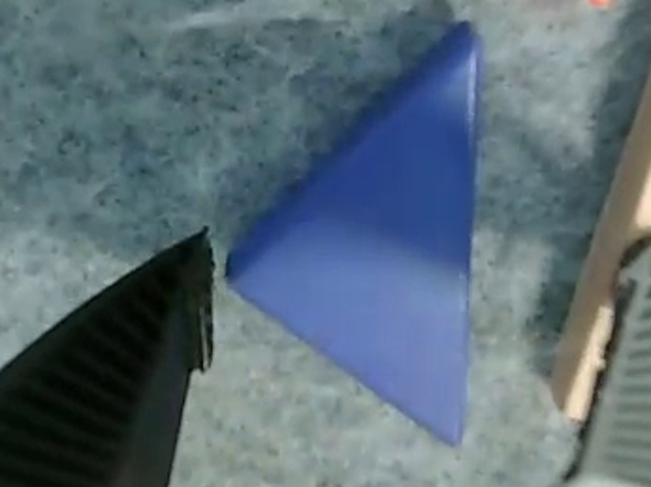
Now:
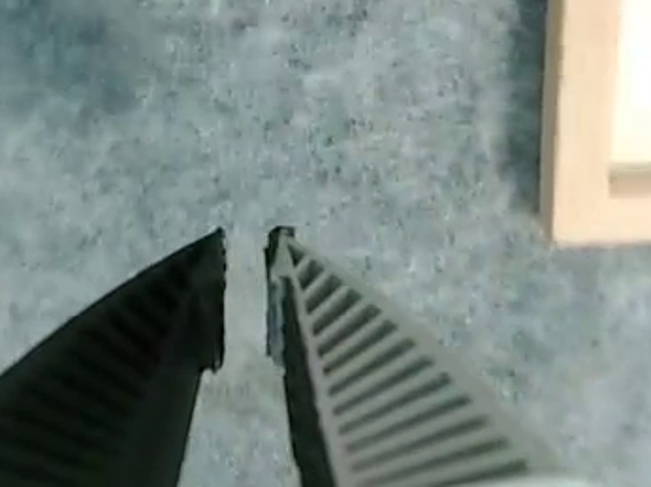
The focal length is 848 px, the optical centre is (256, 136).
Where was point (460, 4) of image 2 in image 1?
[524, 127]
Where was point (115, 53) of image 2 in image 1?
[84, 105]
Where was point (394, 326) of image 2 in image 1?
on the gripper
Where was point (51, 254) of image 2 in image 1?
out of view
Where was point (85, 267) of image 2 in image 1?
out of view
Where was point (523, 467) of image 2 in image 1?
on the gripper
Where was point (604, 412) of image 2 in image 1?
out of view
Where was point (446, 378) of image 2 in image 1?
on the gripper
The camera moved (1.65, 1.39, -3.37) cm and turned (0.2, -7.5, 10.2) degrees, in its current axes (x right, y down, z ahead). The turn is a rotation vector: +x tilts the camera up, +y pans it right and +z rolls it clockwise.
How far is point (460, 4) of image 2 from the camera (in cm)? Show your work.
Match in image 1: (524, 127)
Lens distortion: small
Without the rotation = (524, 127) rotated by (-0.2, 7.5, -10.2) degrees = (645, 70)
Disparity in x = 645 - 460 = 185 px
Pixels from centre = 645 - 256 = 389 px
Depth = (focal length · move right - pixels from centre · move ahead) / disparity = (848 · 1.65 - 389 · (-3.37)) / 185 = (1399.2 - (-1310.93)) / 185 = 2710.13 / 185 = 14.6 cm
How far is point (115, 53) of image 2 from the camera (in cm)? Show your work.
Match in image 1: (84, 105)
Lens distortion: small
Without the rotation = (84, 105) rotated by (-0.2, 7.5, -10.2) degrees = (194, 129)
Disparity in x = 194 - 115 = 79 px
Pixels from centre = 194 - 256 = -62 px
Depth = (focal length · move right - pixels from centre · move ahead) / disparity = (848 · 1.65 - (-62) · (-3.37)) / 79 = (1399.2 - 208.94) / 79 = 1190.26 / 79 = 15.1 cm
